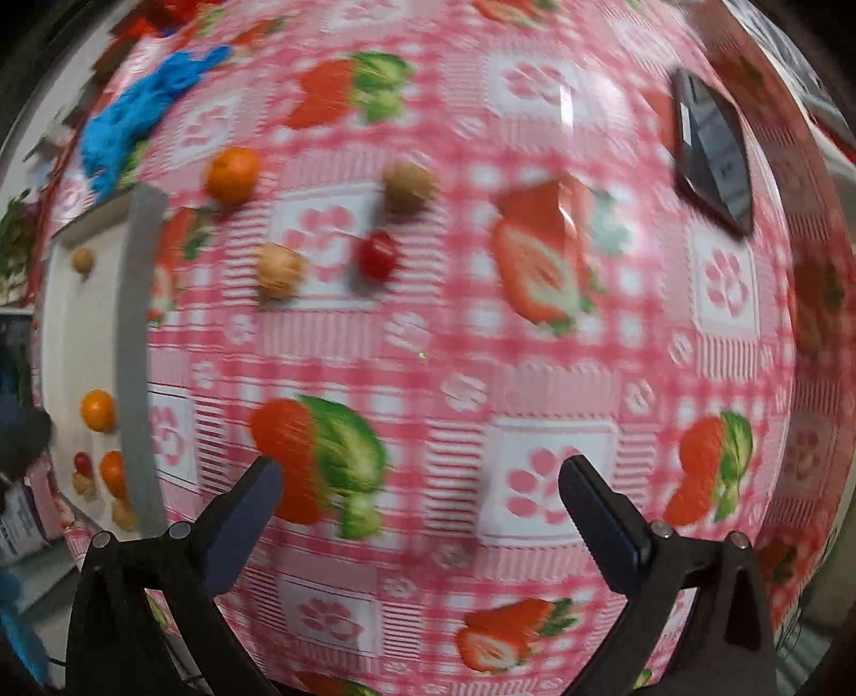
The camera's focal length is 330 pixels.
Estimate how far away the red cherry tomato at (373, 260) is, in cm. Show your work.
Actual size: about 2.2 cm
Opposite edges: (364, 276), (390, 235)
Size in pixels = sqrt((390 - 364)^2 + (276 - 235)^2) = 49 px
Depth = focal length * actual size / size in pixels = 330 * 2.2 / 49 = 14.8 cm
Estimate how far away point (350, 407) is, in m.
0.148
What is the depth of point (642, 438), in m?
0.130
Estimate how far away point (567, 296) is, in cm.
13.3
